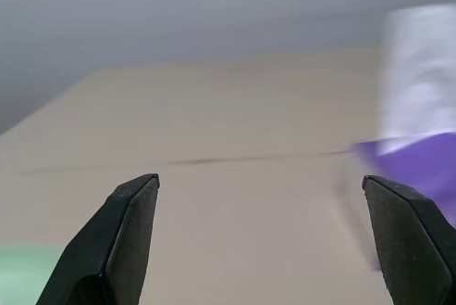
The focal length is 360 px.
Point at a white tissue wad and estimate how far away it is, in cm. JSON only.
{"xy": [443, 75], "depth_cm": 25.2}
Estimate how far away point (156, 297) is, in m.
0.248
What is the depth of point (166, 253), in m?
0.287
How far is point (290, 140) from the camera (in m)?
0.453
